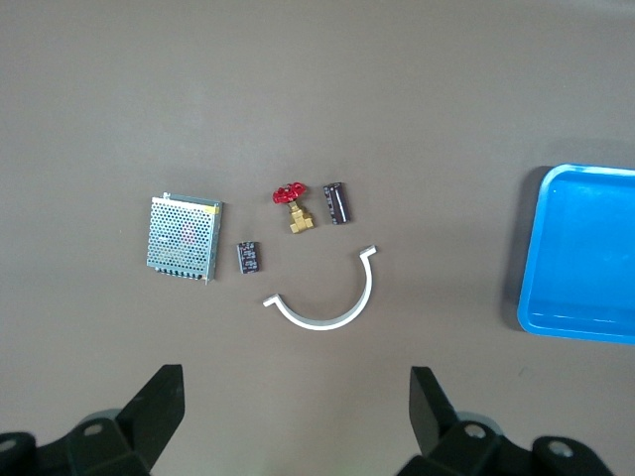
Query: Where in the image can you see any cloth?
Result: I don't see the cloth anywhere in the frame.
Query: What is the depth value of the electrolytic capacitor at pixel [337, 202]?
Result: 22.9 inches
